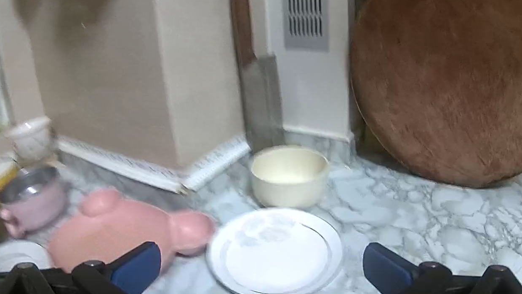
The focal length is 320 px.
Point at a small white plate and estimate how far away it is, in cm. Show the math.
Pixel: (276, 255)
Opposite edges: (206, 255), (342, 255)
Apparent span = 342 - 206 = 136 px
Actual span: about 16.3 cm
Depth = focal length * actual span / apparent span = 320 * 16.3 / 136 = 38.4 cm
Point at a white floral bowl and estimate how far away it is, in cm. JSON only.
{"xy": [32, 133], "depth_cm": 50.2}
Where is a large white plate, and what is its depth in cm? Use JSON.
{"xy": [17, 255], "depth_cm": 34.3}
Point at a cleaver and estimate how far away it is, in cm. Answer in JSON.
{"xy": [259, 82], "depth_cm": 49.6}
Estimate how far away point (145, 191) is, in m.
0.46
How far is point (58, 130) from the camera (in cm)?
60.9
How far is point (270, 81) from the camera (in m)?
0.52
